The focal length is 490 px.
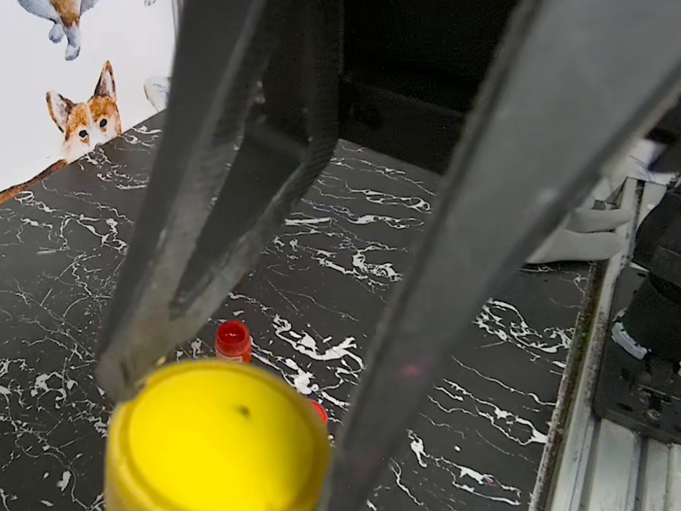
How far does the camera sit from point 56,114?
0.70 m

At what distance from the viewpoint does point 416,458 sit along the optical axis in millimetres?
404

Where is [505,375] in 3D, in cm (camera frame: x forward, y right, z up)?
(48.2, 13.5, -9.9)

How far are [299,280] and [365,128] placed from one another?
17.24 inches

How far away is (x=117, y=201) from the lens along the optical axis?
2.078 feet

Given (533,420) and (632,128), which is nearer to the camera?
(632,128)

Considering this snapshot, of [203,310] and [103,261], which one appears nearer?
[203,310]

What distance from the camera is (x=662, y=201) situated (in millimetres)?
444

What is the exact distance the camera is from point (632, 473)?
1.409ft

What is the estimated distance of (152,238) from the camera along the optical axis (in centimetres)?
6.7

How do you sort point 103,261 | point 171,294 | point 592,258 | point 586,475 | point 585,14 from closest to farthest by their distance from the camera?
point 585,14, point 171,294, point 586,475, point 103,261, point 592,258

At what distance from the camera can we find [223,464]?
2.40 inches

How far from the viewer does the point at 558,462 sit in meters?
0.42

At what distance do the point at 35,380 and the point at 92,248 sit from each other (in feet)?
0.65

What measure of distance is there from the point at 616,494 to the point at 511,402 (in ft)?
0.28

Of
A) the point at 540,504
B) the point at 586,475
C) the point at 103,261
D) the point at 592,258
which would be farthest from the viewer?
the point at 592,258

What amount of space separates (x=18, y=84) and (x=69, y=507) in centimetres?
58.3

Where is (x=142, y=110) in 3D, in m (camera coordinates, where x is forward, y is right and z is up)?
(0.868, -0.375, 0.260)

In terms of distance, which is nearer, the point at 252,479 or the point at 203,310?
the point at 252,479

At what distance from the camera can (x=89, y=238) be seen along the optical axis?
0.56 metres

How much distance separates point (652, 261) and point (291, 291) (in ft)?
0.96

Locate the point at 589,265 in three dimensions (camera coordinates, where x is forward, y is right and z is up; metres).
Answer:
(0.615, 0.250, -0.012)

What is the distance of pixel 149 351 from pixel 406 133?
0.219 ft
